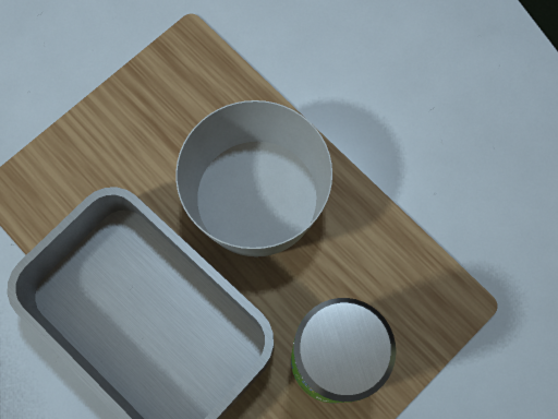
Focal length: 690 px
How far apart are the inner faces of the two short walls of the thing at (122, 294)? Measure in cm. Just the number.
18
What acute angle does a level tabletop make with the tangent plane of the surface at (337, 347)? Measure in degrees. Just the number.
0
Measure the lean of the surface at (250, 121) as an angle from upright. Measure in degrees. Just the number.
7
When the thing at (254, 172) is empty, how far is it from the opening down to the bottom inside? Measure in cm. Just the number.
6
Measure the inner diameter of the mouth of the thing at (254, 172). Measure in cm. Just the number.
12
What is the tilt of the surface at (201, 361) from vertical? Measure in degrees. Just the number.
90
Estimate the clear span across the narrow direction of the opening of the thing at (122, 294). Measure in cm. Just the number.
11
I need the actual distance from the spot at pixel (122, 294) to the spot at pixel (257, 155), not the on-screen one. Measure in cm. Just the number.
16
